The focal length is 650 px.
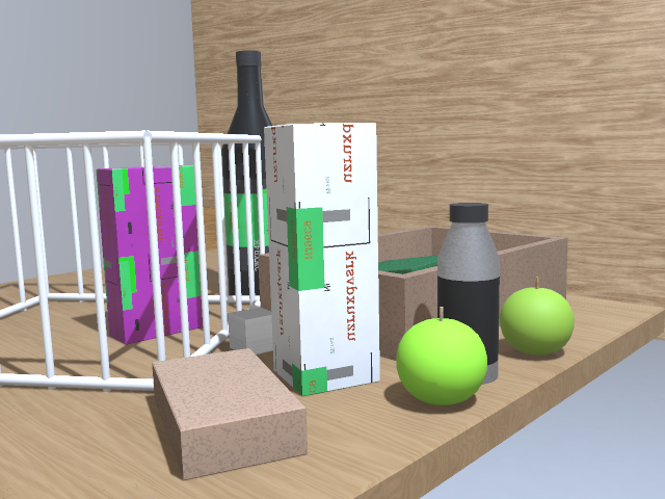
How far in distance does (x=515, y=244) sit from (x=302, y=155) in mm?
412

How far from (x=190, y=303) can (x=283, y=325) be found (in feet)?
0.635

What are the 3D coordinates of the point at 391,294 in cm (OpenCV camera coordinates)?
(5.1, 3.9, 56.4)

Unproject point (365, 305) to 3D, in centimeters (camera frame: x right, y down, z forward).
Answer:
(2.5, 4.3, 50.6)

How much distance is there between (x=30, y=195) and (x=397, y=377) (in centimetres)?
31.9

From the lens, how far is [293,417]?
394mm

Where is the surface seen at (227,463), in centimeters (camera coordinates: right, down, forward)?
(-6.2, 12.5, 38.2)

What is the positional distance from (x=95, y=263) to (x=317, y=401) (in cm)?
19.9

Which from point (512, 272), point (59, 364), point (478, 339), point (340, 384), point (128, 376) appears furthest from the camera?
point (512, 272)

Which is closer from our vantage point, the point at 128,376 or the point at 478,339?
the point at 478,339

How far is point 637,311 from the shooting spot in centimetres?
71.1

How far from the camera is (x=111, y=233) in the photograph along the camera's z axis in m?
0.630

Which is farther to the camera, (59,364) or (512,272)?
(512,272)

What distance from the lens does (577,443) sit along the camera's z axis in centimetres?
238.1

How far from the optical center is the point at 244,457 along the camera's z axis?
0.385 meters

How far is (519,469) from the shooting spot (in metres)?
2.204

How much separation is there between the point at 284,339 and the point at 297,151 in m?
0.153

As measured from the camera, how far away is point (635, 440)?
239.2 cm

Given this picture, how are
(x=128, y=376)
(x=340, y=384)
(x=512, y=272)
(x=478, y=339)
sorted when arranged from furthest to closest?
1. (x=512, y=272)
2. (x=128, y=376)
3. (x=340, y=384)
4. (x=478, y=339)

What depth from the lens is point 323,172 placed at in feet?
1.563

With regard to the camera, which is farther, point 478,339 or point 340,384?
point 340,384

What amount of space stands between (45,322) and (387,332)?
0.920ft

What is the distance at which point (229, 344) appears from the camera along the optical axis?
63.1 cm
